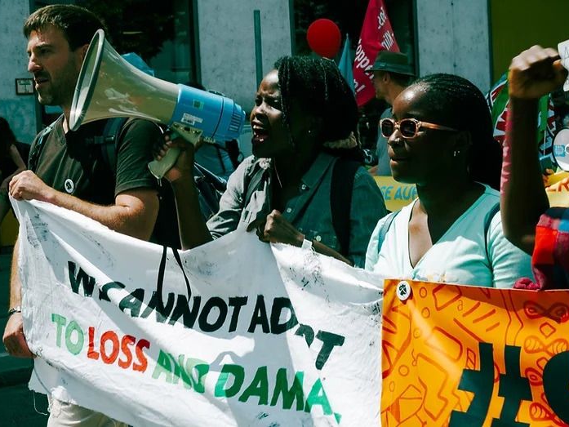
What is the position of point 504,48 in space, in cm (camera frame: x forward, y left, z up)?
(1751, -387, 289)

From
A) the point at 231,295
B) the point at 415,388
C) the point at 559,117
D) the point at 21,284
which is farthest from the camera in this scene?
the point at 559,117

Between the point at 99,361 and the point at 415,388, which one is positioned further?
the point at 99,361

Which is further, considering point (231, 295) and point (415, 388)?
point (231, 295)

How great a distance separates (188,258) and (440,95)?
3.16 feet

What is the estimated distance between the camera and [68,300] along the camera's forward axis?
344 centimetres

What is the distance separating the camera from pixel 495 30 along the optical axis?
57.0 ft

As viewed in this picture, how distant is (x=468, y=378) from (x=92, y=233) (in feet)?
4.87

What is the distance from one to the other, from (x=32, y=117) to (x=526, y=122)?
10946mm

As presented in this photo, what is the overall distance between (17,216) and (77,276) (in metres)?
0.38

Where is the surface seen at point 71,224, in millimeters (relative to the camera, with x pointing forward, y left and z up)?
(3406, 731, -36)

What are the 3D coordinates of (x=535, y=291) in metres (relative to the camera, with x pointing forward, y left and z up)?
(2.24, -0.56, -0.18)

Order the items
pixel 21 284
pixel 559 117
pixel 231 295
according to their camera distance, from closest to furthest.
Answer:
pixel 231 295
pixel 21 284
pixel 559 117

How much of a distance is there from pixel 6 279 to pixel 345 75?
4.29 meters

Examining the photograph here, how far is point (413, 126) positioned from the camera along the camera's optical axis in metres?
2.66

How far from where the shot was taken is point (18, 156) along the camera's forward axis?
10.6m

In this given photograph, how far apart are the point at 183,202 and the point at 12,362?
4.18 meters

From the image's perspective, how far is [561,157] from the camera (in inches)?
131

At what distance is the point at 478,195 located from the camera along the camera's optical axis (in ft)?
8.80

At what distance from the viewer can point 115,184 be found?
3350mm

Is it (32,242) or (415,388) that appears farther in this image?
(32,242)

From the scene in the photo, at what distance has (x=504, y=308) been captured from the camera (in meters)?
2.34

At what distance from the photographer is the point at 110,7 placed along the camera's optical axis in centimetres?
1289
